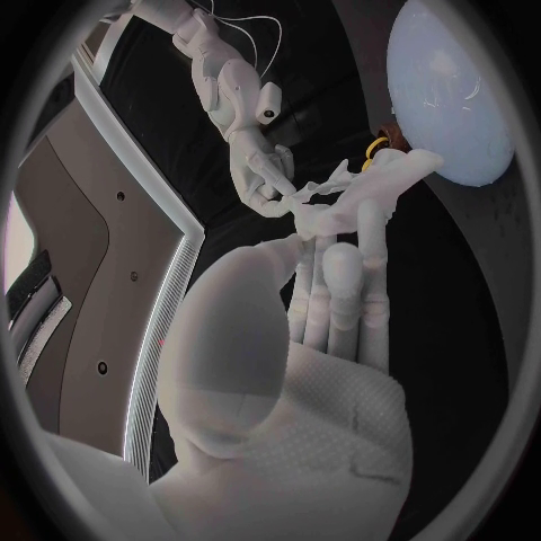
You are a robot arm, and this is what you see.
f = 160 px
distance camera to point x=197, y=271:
1331 millimetres
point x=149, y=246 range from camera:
1012 millimetres
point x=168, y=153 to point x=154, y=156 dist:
171 millimetres
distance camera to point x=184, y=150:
1008 millimetres
